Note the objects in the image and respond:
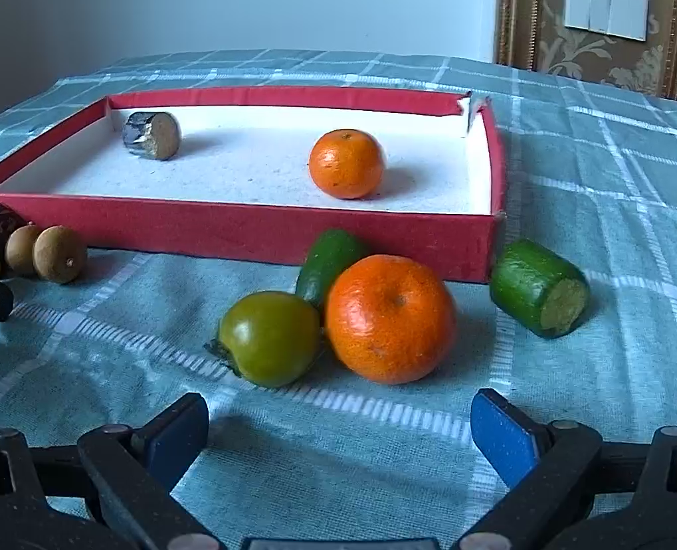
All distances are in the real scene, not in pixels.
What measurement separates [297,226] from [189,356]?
0.234ft

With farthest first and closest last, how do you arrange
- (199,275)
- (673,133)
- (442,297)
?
1. (673,133)
2. (199,275)
3. (442,297)

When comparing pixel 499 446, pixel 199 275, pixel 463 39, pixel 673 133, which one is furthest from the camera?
pixel 463 39

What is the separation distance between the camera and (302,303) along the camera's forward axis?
165 mm

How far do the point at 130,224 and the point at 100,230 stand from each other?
2.2cm

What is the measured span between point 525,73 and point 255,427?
1.896 ft

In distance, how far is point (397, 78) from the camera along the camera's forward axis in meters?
0.497

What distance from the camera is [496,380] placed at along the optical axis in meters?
0.168

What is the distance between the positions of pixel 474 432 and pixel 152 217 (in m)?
0.170

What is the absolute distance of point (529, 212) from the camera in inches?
10.53

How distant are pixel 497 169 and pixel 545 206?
0.050 metres

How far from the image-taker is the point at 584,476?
72 millimetres

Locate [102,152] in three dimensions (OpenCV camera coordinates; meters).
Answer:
(-0.185, -0.097, 0.352)

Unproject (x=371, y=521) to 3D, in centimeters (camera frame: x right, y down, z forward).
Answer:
(0.9, 6.8, 12.6)

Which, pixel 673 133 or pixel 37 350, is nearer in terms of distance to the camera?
pixel 37 350

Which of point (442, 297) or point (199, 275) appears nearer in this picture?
point (442, 297)

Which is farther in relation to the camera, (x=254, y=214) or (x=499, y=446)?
(x=254, y=214)

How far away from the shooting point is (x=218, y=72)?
559 mm

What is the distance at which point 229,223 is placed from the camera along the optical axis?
0.216m

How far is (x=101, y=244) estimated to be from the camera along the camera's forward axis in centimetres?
24.1

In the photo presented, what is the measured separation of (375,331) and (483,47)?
0.828 meters

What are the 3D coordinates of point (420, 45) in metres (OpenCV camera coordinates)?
(0.152, -0.426, 0.845)

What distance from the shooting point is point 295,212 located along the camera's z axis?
0.205 m
